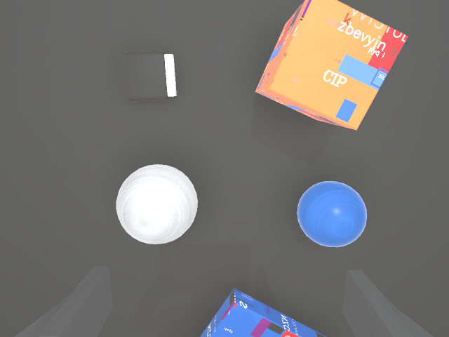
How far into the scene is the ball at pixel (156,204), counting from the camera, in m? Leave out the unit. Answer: 0.211
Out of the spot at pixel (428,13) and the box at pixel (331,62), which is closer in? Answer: box at pixel (331,62)
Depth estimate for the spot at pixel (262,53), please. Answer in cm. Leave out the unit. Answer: 24.6
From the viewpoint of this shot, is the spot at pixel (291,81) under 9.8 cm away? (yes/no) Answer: No
